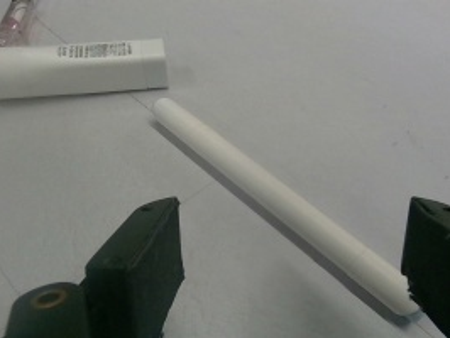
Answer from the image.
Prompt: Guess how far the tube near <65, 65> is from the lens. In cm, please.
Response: ~17.6 centimeters

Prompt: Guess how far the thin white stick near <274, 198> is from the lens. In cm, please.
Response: ~15.0 centimeters

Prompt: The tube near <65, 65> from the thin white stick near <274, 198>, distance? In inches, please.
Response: ~4.8 inches

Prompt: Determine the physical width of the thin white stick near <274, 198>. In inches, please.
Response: ~0.5 inches

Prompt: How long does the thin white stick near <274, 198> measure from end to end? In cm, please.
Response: ~14.3 centimeters

